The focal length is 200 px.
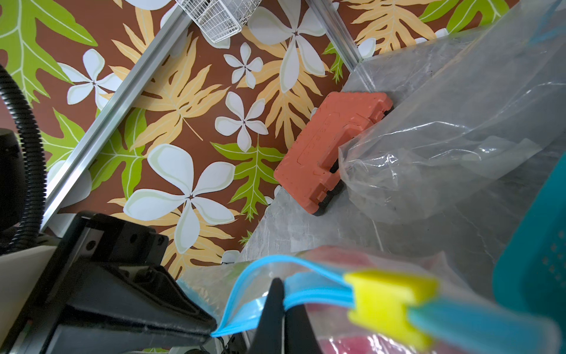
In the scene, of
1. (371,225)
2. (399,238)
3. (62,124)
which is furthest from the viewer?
(62,124)

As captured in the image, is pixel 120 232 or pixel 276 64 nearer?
pixel 120 232

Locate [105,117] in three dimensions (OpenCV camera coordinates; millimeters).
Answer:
(-332, -104, 372)

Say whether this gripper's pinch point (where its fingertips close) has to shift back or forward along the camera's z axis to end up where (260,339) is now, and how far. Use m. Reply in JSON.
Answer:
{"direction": "back", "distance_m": 0.034}

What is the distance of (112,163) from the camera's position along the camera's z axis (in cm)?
41.9

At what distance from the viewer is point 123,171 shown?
1.417ft

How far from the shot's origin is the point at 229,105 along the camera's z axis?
51.0 cm

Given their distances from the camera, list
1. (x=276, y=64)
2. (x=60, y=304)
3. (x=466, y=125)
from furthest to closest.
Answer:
(x=276, y=64)
(x=466, y=125)
(x=60, y=304)

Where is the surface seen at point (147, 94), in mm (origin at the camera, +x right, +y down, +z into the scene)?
(-287, -163, 421)

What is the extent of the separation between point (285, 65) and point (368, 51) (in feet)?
0.875

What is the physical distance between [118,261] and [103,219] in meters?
0.036

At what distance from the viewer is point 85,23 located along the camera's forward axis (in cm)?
35.4

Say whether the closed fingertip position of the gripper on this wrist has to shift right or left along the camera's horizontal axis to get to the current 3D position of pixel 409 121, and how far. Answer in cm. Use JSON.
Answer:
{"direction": "right", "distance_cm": 13.9}

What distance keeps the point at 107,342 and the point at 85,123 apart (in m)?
0.435

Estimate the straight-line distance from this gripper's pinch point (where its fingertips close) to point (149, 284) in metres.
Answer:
0.120

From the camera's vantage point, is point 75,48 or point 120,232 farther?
point 75,48

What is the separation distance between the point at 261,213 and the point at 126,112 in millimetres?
413

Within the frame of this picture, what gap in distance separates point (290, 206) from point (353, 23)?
19.99 inches

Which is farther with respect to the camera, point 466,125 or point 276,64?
point 276,64

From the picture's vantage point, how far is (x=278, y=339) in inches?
2.41

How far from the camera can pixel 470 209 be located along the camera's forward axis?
255 mm

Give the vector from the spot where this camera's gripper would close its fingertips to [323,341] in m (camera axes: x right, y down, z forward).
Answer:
(0.023, 0.035, 0.015)

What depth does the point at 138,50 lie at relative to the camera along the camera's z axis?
397 millimetres

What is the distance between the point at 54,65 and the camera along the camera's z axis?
348 millimetres

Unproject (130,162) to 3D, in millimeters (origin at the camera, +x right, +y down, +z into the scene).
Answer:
(-333, -29, 435)

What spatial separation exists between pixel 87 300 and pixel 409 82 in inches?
22.08

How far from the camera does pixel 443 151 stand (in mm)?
207
